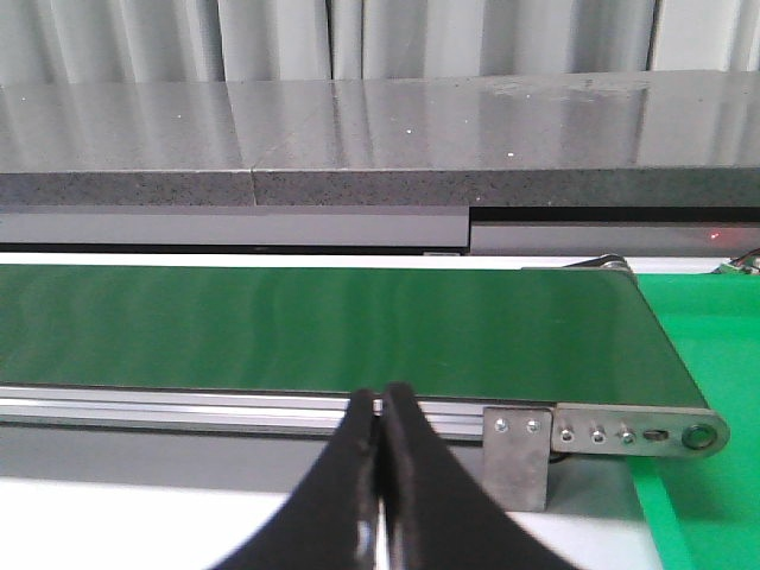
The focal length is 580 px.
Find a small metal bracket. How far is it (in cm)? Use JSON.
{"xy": [515, 432], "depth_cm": 29.4}
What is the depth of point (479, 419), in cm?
29.8
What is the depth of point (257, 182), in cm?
58.8
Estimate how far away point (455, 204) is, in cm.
58.0
